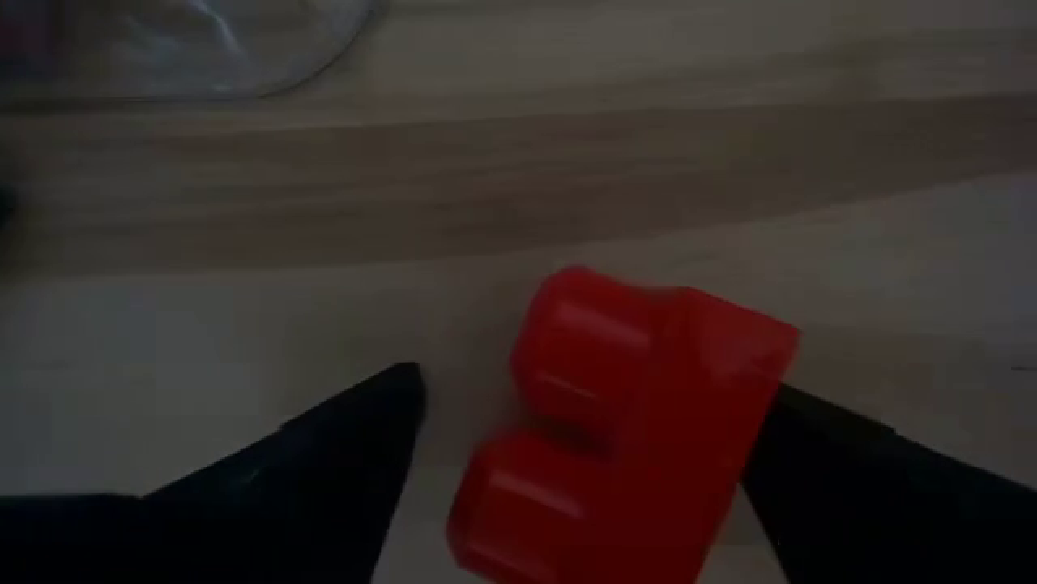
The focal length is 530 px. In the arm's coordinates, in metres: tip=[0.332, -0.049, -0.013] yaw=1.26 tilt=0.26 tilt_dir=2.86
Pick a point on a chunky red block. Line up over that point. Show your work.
Chunky red block: pixel (650, 365)
Going straight down, the gripper lands at: (574, 383)
Error right in the image: about 0.009 m
Error up in the image: about 0.010 m
Image right, in the arm's axes = (cos(yaw), sin(yaw)) = (cos(1.26), sin(1.26)) = (0.306, 0.952)
Image up, in the arm's axes = (-sin(yaw), cos(yaw)) = (-0.952, 0.306)
Move = error right * image right + error up * image up = 0.009 * (0.306, 0.952) + 0.010 * (-0.952, 0.306) = (-0.007, 0.012) m
New position = tip + move = (0.332, -0.049) + (-0.007, 0.012) = (0.325, -0.037) m
Length of the move = sqrt((-0.007)^2 + 0.012^2) = 0.014 m
Lined up to begin with (within 0.02 m)? 0.014 < 0.02, so yes
